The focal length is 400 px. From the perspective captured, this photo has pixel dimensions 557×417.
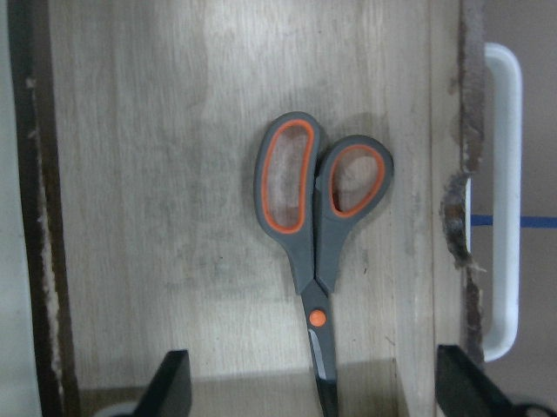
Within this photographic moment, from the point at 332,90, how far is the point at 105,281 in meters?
0.172

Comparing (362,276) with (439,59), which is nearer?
(439,59)

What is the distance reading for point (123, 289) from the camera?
23.9 centimetres

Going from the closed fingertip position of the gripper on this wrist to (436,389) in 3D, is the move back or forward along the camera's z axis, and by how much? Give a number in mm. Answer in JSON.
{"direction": "back", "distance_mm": 18}

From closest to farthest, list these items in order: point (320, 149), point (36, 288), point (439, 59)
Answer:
point (36, 288) < point (439, 59) < point (320, 149)

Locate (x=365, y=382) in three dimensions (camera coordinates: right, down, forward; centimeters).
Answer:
(5.4, 10.8, 25.3)

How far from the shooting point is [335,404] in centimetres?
25.0

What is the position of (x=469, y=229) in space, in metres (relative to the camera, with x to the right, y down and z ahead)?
(0.091, 0.009, 0.194)

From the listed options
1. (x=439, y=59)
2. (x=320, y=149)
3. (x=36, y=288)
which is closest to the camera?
(x=36, y=288)

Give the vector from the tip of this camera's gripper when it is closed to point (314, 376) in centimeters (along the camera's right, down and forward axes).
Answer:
(0.9, 4.6, 9.0)

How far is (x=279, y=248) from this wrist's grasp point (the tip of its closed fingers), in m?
0.088

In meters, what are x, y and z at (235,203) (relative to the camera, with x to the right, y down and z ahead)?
(-0.026, -0.004, 0.236)

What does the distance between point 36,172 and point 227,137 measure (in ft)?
0.348

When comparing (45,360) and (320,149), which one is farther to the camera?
(320,149)

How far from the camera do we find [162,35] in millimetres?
222

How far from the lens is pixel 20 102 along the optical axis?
143mm

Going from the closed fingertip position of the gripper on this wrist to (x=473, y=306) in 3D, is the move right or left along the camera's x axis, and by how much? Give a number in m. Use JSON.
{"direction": "right", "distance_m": 0.074}

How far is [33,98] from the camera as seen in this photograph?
0.144 m

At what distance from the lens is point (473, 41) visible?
16.4 cm

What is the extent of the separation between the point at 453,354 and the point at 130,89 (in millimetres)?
204

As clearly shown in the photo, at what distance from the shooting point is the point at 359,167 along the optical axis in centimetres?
23.6

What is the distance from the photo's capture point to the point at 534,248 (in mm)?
352

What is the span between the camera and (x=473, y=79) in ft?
0.547

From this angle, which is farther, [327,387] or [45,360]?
[327,387]

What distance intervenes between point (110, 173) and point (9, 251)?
8.9 centimetres

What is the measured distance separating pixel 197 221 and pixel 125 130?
6.5 cm

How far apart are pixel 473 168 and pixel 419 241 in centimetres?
4.9
